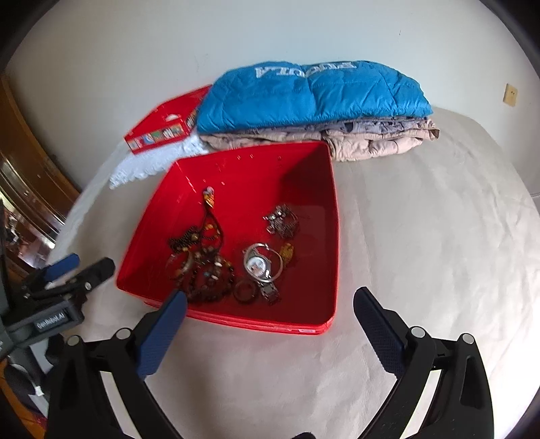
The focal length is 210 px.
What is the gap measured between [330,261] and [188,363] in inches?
8.25

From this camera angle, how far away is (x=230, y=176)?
1.105ft

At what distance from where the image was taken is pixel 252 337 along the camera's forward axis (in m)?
0.20

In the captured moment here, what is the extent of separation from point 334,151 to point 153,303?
339 millimetres

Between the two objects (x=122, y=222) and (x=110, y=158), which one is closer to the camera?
(x=122, y=222)

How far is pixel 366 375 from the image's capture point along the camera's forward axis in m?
0.16

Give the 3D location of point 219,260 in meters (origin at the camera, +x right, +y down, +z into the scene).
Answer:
(-0.063, 0.038, 0.252)

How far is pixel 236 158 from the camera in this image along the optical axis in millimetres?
306

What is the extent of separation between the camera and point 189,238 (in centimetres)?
27.5

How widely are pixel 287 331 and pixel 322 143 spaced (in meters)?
0.23

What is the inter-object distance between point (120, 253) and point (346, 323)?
38.4cm

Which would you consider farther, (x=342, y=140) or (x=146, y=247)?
(x=342, y=140)

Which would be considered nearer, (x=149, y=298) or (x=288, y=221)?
(x=149, y=298)

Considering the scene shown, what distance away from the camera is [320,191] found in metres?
0.29

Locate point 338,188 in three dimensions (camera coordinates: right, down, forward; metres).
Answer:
(0.101, -0.061, 0.293)

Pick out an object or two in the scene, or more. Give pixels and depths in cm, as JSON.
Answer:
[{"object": "red tray", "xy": [323, 236], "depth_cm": 25.5}]

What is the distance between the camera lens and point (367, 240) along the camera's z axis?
0.24 meters

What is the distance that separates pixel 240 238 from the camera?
0.923ft
